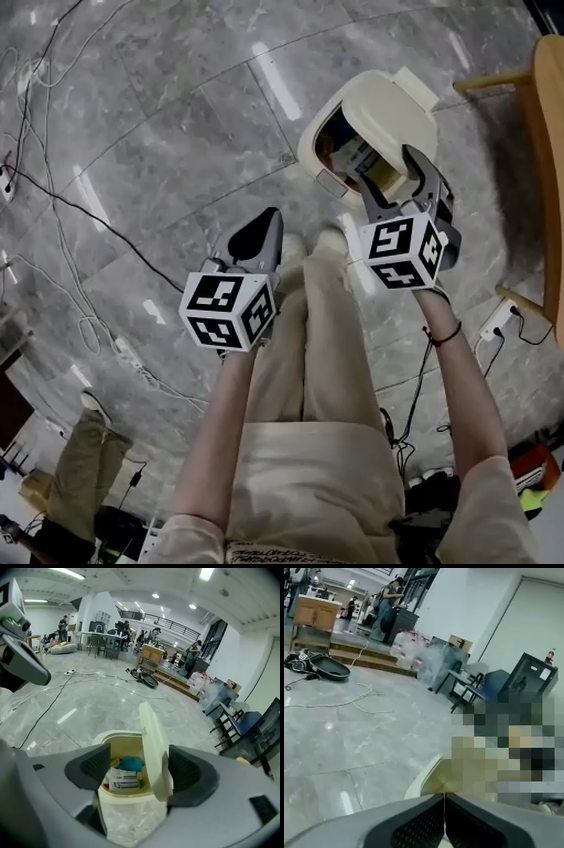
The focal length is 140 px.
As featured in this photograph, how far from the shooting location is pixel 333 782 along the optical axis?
561 mm

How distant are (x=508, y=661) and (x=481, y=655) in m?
0.544

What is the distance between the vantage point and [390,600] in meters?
2.821

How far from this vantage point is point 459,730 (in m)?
1.518

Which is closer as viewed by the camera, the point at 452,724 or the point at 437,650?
the point at 452,724

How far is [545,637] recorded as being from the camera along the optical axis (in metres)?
1.545

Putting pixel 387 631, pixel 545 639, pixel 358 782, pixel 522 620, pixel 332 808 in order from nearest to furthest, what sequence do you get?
pixel 332 808 < pixel 358 782 < pixel 545 639 < pixel 522 620 < pixel 387 631

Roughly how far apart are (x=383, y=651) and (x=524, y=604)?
2562 millimetres

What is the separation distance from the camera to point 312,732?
0.755m

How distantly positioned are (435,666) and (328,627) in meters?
1.704

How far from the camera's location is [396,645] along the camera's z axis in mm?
2482

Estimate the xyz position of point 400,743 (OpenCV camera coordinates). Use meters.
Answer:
(-0.169, 0.249, 0.983)

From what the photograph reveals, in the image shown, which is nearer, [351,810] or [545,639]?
[351,810]

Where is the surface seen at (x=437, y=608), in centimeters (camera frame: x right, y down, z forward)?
(27.0, -237.8, 306.8)

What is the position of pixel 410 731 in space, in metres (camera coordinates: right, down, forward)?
(-0.110, 0.191, 1.157)

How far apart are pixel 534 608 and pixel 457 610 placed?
146.5 centimetres

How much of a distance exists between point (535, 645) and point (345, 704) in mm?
2520

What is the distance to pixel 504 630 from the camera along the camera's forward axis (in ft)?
6.755

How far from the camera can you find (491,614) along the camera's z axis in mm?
2033

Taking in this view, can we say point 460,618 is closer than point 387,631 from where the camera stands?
Yes

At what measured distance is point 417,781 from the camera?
1.002ft

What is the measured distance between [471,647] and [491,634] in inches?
17.31

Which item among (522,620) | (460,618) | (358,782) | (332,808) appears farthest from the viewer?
(460,618)
